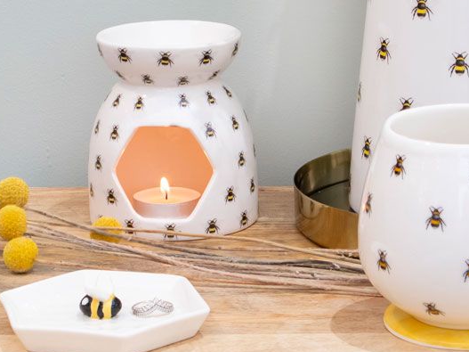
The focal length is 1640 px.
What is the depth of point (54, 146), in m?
1.055
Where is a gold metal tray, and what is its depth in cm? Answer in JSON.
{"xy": [344, 224], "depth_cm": 90.7}
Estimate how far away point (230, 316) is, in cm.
82.5
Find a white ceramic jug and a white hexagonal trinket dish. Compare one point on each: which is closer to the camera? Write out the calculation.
White ceramic jug: at (464, 20), depth ≈ 88.1 cm
White hexagonal trinket dish: at (109, 337), depth ≈ 77.5 cm
Depths: 77.5 < 88.1
Closer to the camera: white hexagonal trinket dish
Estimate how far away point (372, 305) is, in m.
0.837
